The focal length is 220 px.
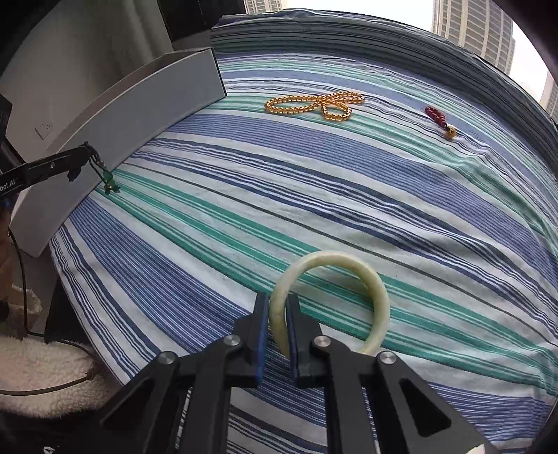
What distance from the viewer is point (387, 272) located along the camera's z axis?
5.42 inches

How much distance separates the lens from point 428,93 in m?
0.260

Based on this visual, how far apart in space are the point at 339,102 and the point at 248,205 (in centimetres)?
20.0

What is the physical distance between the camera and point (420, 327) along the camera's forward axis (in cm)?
11.5

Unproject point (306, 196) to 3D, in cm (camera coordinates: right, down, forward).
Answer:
(2.4, -3.7, 17.6)

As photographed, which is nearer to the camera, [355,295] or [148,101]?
[355,295]

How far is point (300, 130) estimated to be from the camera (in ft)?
0.728

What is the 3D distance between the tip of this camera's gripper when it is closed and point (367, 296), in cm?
6.0

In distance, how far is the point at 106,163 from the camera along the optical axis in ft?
0.782

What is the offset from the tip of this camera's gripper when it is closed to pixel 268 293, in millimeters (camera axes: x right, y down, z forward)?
(-7, -1, 13)

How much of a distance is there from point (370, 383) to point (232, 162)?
21.6 centimetres

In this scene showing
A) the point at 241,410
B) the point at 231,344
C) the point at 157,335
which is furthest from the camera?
the point at 157,335

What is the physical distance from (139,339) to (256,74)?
0.464 m

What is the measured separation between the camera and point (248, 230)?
0.553 feet

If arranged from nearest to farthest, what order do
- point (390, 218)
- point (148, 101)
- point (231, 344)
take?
point (231, 344) < point (390, 218) < point (148, 101)

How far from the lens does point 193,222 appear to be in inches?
7.08

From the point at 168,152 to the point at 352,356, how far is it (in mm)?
292

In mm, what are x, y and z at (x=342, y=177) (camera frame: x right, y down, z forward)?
(58, -56, 181)

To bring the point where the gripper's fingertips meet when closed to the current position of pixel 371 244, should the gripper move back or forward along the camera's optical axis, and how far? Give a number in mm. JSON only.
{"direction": "forward", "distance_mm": 20}

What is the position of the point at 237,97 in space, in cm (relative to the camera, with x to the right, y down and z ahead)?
(-6.4, -23.1, 28.8)

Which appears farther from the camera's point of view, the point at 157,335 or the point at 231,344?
the point at 157,335

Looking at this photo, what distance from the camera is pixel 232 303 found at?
14.2 cm

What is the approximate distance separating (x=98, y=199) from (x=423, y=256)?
0.392m

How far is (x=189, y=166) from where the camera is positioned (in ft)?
0.714

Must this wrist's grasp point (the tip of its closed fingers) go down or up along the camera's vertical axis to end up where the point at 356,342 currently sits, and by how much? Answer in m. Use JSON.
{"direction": "down", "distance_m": 0.028}

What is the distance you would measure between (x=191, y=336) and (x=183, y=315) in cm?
1.7

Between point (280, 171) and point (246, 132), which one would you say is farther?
point (246, 132)
